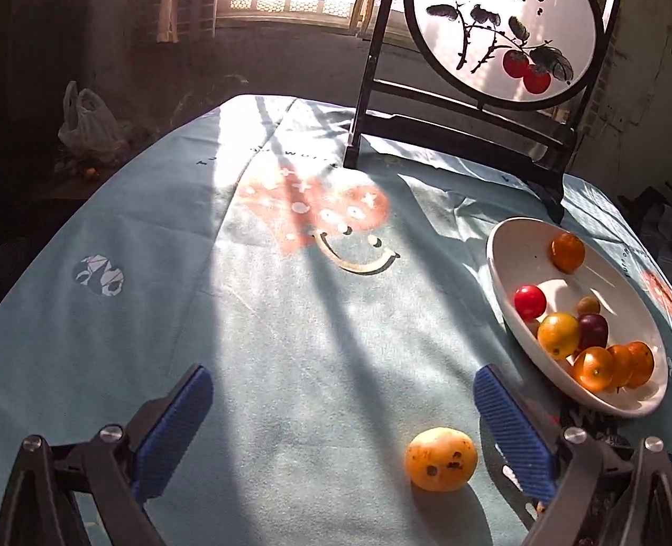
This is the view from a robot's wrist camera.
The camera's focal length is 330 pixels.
### Say how much deeper the surface at column 506, row 182 sits than the surface at column 491, row 52. (Unit: millimeters)
157 mm.

### what's the real distance the surface at column 491, row 52 to the surface at column 211, row 118
(Unit: millimeters)
439 mm.

### Which is farther from the spot the photo was taken from, the surface at column 357, row 344 or the surface at column 166, row 187?
The surface at column 166, row 187.

### Estimate the distance from the camera to the surface at column 211, row 118. (Unit: millimeters)
449 mm.

### Which is at less depth: the surface at column 423, row 350 or the surface at column 273, row 103?
The surface at column 423, row 350.

